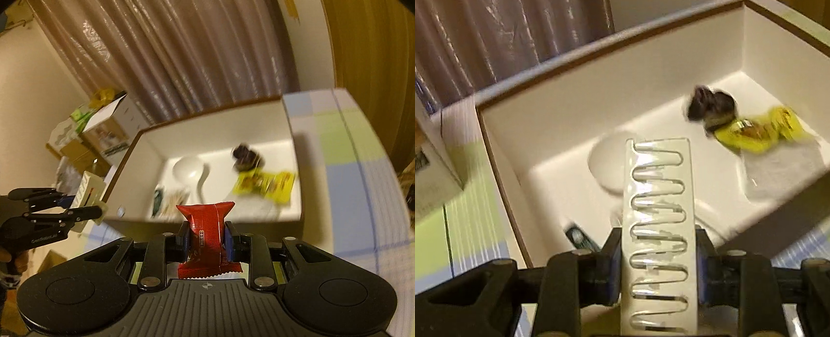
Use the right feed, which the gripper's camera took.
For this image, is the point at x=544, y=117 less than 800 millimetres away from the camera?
yes

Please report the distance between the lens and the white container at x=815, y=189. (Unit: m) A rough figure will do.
Depth: 0.24 metres.

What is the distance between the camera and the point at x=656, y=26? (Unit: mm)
Roughly 378 millimetres from the viewpoint.

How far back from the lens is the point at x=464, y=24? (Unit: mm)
Looks like 1264 millimetres.

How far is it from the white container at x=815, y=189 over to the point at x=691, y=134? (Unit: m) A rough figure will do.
The distance is about 0.21 metres.

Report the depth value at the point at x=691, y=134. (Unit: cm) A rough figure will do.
It's about 43 centimetres away.

